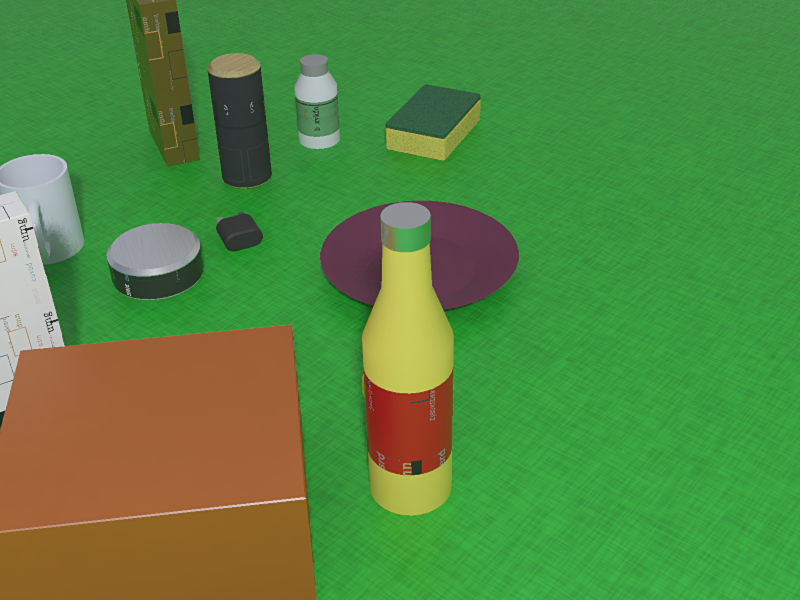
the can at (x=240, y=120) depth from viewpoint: 1068 millimeters
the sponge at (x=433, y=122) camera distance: 1163 millimeters
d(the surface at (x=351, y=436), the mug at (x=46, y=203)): 386 millimeters
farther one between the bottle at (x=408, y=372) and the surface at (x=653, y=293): the surface at (x=653, y=293)
